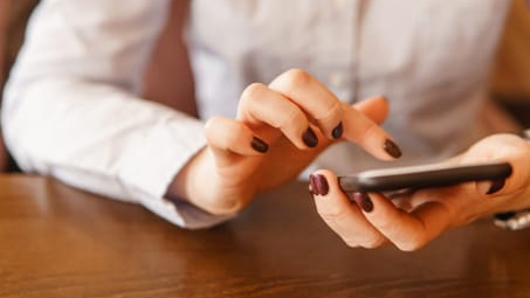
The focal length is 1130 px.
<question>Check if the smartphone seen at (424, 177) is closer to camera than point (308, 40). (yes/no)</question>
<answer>Yes</answer>
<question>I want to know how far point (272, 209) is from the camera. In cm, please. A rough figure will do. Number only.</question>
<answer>99</answer>
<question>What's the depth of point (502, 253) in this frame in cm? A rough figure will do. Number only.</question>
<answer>94</answer>
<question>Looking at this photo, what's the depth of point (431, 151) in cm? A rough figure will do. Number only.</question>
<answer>131</answer>
